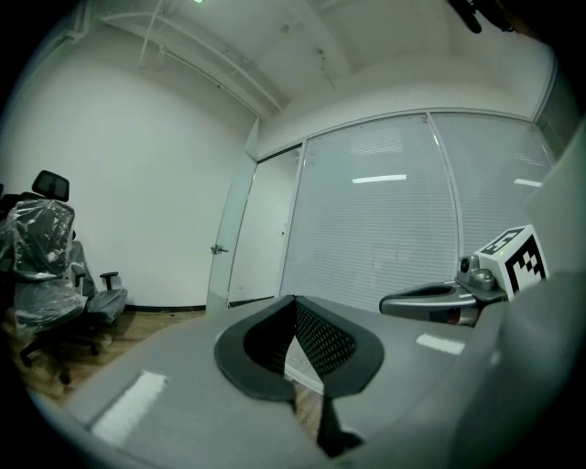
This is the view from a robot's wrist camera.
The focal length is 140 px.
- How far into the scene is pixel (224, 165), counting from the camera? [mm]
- Estimated at 1677 mm.
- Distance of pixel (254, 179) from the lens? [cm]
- Looks like 183.5 cm.
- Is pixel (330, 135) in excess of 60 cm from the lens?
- yes
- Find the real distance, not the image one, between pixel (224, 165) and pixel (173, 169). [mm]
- About 677 mm, straight-line.
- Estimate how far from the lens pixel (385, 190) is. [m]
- Estimated at 0.810 m.
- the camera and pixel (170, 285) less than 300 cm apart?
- yes
